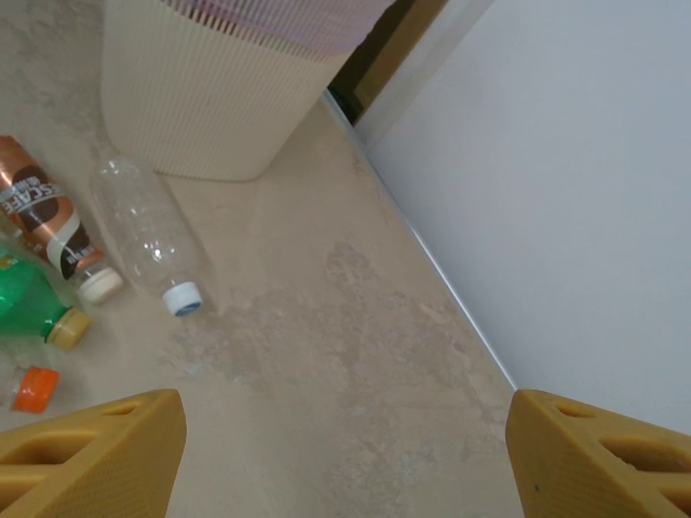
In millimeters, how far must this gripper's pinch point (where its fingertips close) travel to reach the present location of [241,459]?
331

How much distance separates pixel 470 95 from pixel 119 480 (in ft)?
2.35

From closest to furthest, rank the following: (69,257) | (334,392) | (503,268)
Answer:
(69,257)
(334,392)
(503,268)

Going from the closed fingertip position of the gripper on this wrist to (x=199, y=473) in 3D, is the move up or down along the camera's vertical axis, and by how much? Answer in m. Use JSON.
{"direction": "down", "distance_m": 0.147}

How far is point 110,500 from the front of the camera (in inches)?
2.67

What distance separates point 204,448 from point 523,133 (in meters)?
0.58

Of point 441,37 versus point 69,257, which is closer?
point 69,257

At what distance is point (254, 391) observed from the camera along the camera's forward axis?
1.363 ft

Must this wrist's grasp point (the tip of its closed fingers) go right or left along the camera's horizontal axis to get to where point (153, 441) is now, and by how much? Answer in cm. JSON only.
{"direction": "left", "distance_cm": 3.7}

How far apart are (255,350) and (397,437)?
0.19m

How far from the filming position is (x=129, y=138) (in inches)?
17.76

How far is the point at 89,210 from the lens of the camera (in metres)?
0.42

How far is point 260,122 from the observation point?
1.486 ft

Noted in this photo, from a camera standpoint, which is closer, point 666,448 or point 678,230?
point 666,448

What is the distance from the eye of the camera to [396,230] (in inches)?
26.57

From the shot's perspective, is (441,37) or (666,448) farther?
(441,37)

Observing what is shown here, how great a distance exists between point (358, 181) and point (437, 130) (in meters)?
0.17

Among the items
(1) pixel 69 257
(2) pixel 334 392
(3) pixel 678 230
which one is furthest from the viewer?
(3) pixel 678 230

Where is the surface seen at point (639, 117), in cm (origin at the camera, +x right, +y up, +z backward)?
(36.9, 17.3, -52.3)

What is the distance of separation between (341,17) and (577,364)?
572mm

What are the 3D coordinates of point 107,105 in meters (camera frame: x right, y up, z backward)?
(-0.256, 0.164, -0.458)

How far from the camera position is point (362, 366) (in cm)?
50.0

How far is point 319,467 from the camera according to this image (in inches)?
16.08

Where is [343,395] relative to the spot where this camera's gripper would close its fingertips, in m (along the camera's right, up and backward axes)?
(0.000, -0.118, -0.371)

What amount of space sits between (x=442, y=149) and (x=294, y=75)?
392mm

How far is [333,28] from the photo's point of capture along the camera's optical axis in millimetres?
375

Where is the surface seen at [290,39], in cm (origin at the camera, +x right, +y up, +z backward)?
(-4.5, 18.8, -36.7)
